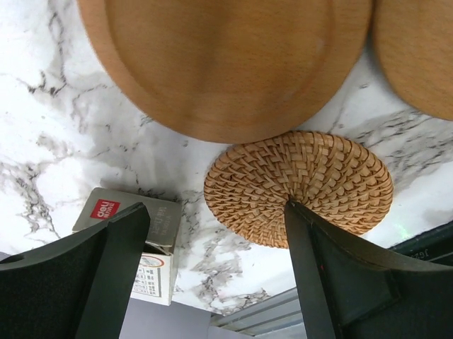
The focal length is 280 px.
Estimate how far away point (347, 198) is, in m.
0.139
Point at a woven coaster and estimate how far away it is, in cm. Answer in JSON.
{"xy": [328, 172], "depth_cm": 12.9}
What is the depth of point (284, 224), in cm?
16.3
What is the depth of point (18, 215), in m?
0.217
